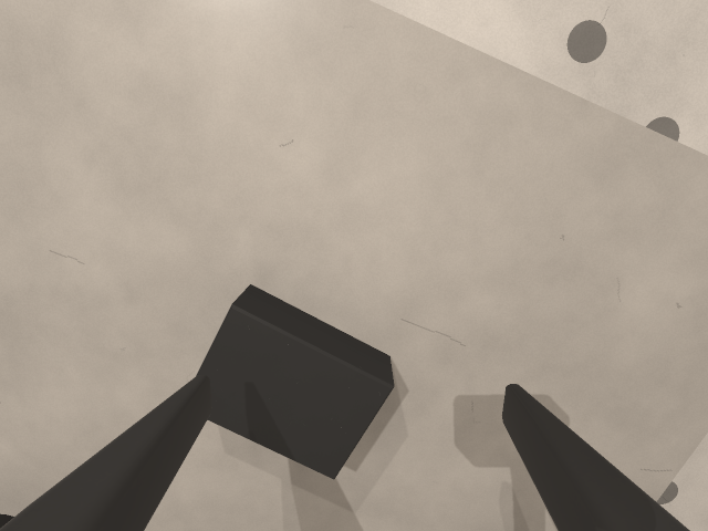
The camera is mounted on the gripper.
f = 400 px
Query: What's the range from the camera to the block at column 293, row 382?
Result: about 17.9 centimetres
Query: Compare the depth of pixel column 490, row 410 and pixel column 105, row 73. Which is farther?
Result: pixel column 490, row 410
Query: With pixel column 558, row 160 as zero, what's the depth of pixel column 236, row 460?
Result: about 4.4 centimetres
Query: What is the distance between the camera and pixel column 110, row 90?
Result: about 18.0 centimetres
